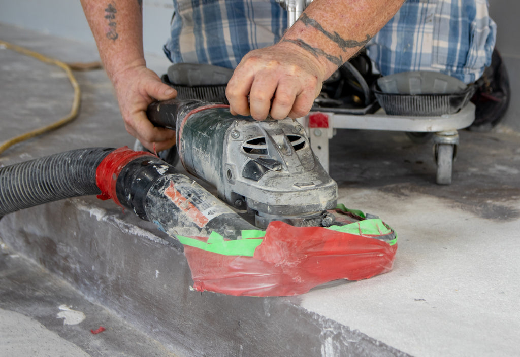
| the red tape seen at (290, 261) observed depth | 74.7 centimeters |
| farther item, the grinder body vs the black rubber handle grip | the black rubber handle grip |
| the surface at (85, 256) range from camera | 101.5 centimeters |
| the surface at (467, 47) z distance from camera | 114.8 centimeters |
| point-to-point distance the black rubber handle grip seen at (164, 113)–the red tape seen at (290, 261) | 32.9 centimeters |
